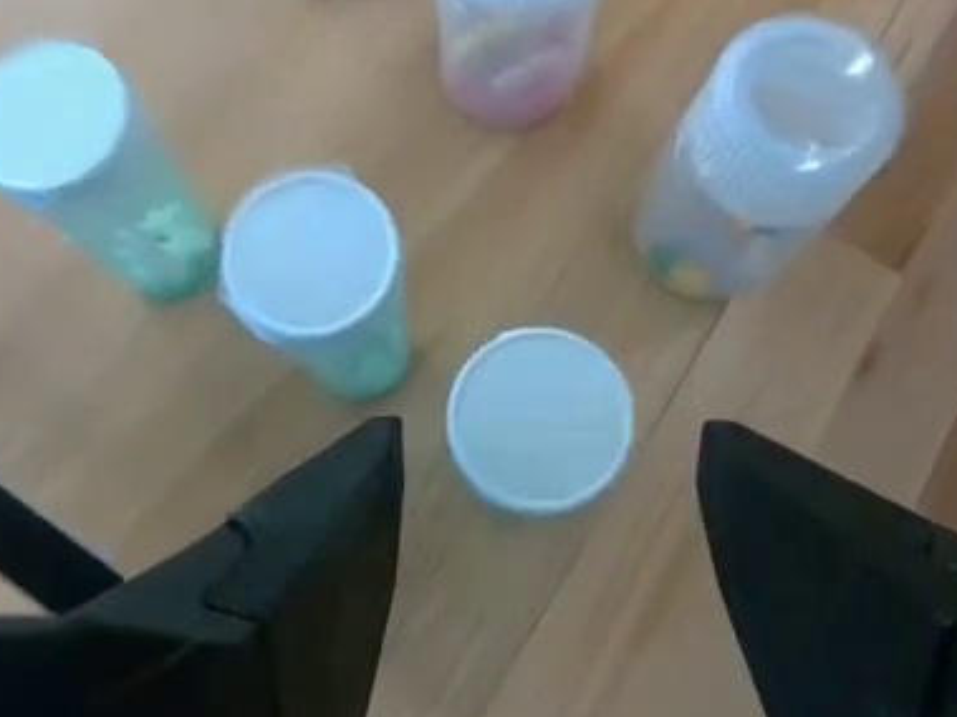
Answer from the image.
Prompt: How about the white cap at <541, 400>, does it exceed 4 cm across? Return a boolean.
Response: false

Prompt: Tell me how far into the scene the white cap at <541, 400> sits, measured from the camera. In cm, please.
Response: I'd estimate 11.7 cm.

